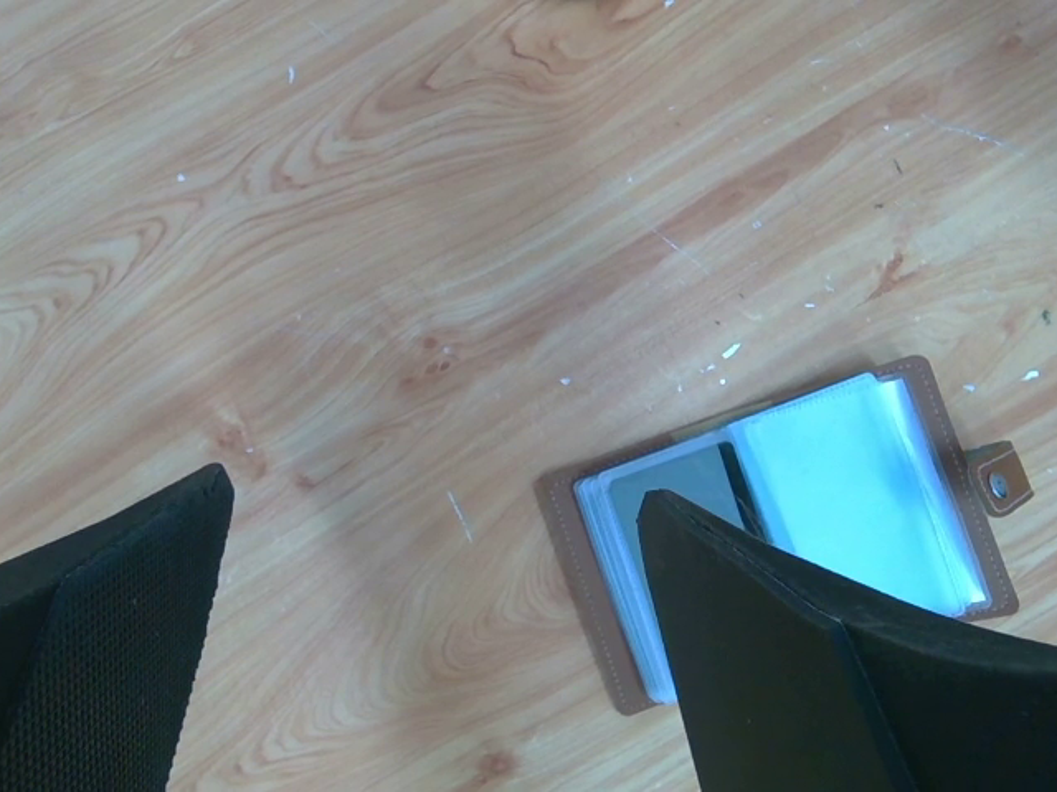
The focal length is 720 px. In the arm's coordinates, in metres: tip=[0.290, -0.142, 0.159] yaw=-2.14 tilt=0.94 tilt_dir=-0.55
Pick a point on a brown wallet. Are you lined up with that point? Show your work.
Brown wallet: at (986, 477)
Spot straight below the gripper: (447, 471)
Error right in the image ≈ 0.187 m
Error up in the image ≈ 0.002 m
Image right, in the arm's axes = (cos(yaw), sin(yaw)) = (cos(-2.14), sin(-2.14)) = (-0.539, -0.842)
Image up, in the arm's axes = (-sin(yaw), cos(yaw)) = (0.842, -0.539)
Move = error right × image right + error up × image up = 0.187 × (-0.539, -0.842) + 0.002 × (0.842, -0.539) = (-0.099, -0.159) m
Target = tip + move = (0.290, -0.142) + (-0.099, -0.159) = (0.191, -0.301) m
Distance to move = √((-0.099)² + (-0.159)²) = 0.187 m
Lined up (within 0.02 m)? 0.187 ≥ 0.02, so no
